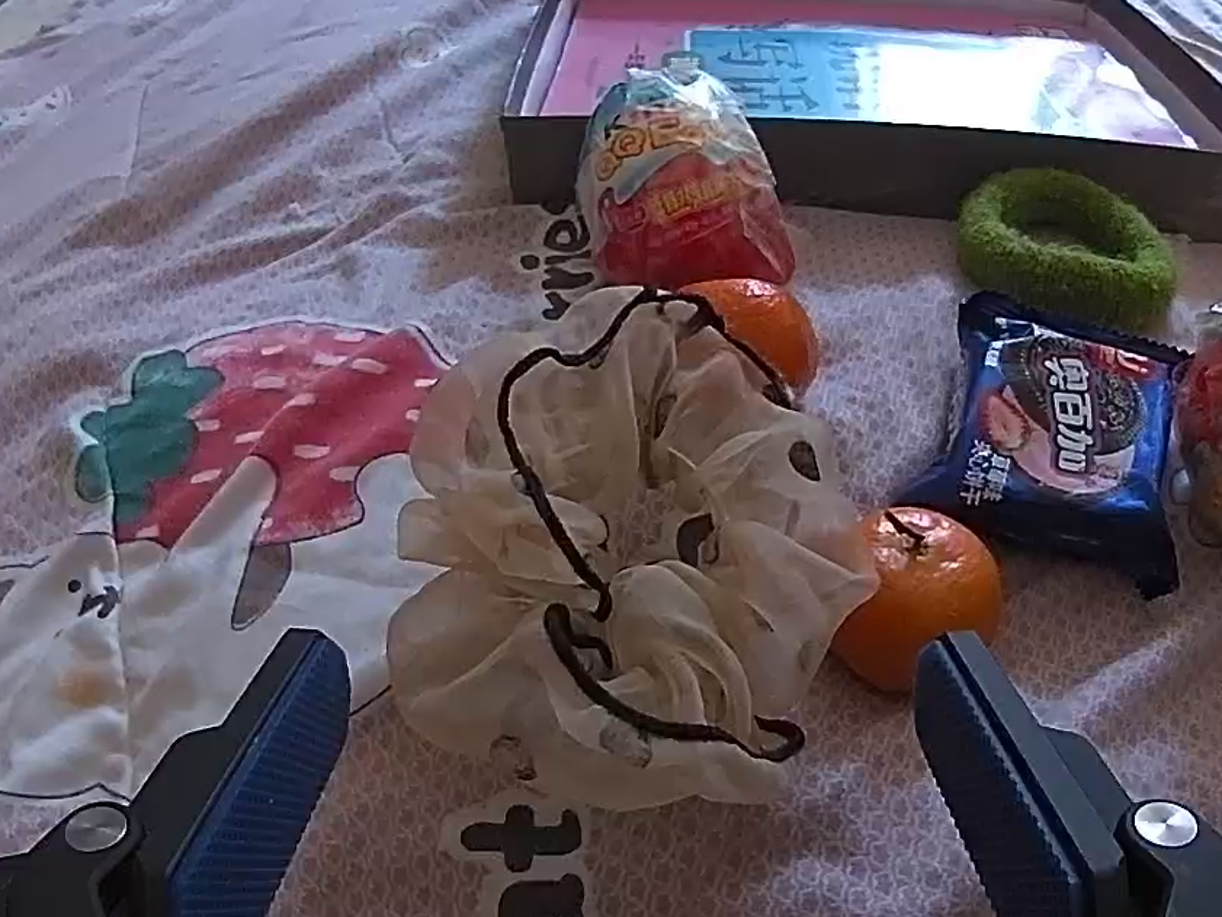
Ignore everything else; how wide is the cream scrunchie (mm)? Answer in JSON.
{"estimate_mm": 88}
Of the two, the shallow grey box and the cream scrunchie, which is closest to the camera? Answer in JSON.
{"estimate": "cream scrunchie"}
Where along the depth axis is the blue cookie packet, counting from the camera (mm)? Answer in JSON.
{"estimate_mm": 189}
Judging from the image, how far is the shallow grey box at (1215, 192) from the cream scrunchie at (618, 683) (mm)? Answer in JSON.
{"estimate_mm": 290}
